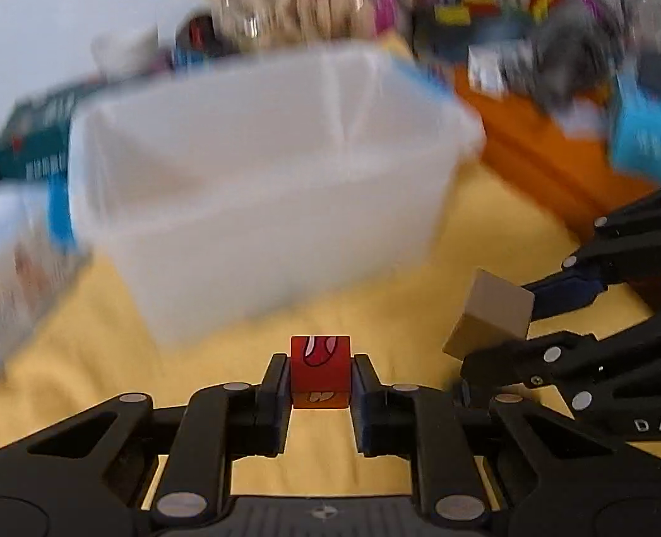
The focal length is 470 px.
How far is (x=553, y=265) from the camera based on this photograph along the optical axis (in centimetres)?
37.5

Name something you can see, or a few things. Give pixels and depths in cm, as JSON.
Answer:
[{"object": "translucent white bin", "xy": [270, 241], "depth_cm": 30.0}, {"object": "small red cube", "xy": [321, 367], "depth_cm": 14.9}, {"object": "yellow cloth", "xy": [36, 411], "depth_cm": 27.3}, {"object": "orange box", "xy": [529, 146], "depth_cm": 45.7}]

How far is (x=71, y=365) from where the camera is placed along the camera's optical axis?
313 millimetres

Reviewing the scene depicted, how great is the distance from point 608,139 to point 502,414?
0.381 meters

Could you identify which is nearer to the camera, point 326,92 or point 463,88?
point 326,92

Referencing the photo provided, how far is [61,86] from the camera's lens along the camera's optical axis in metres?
0.621

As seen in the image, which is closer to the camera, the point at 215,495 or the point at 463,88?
the point at 215,495

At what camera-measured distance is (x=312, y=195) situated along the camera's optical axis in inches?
11.17

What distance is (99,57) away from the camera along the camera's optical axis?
51.8 cm

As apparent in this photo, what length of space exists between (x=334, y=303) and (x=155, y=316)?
13.9cm

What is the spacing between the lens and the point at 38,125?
1.651 ft

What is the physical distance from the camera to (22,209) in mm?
327

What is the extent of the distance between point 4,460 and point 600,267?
0.211 meters

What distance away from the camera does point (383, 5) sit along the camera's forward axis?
508mm

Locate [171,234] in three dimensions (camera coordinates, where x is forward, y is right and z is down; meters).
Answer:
(0.259, -0.091, -0.019)

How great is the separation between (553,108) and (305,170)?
0.264 m

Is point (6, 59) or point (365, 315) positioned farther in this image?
point (6, 59)

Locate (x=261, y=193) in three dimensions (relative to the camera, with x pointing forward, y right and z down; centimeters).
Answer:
(25.3, -3.7, -4.1)
